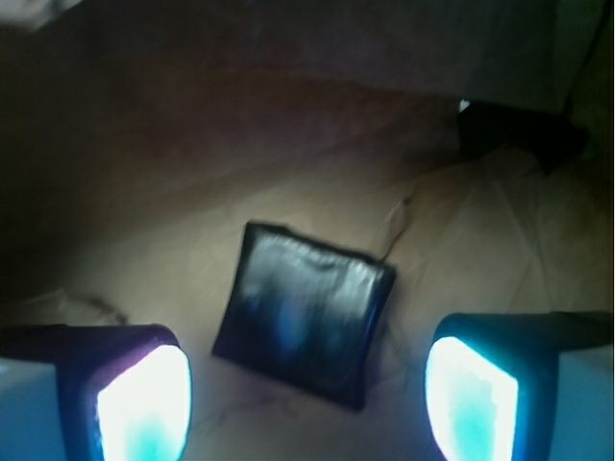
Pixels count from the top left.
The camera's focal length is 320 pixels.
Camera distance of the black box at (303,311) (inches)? That's 3.5 in.
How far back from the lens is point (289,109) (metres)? About 0.107 m from the camera.
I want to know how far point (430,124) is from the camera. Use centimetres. Roughly 11.1 cm from the viewpoint.
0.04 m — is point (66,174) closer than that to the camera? No
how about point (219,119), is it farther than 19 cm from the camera No
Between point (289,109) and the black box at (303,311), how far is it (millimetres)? Around 67 mm.
